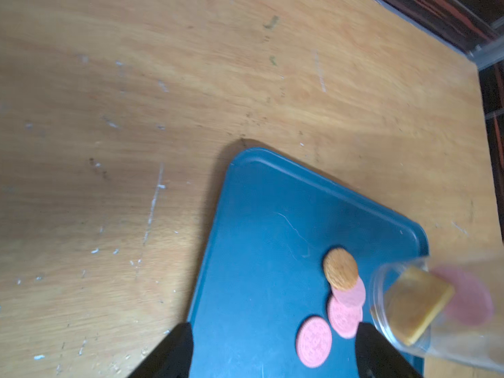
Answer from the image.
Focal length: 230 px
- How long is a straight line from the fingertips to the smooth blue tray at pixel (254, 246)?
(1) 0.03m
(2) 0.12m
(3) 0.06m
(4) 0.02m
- 2
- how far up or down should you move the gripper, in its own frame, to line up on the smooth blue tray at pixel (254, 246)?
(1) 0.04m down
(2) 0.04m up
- 1
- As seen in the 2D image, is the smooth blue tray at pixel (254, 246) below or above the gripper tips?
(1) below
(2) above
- 2
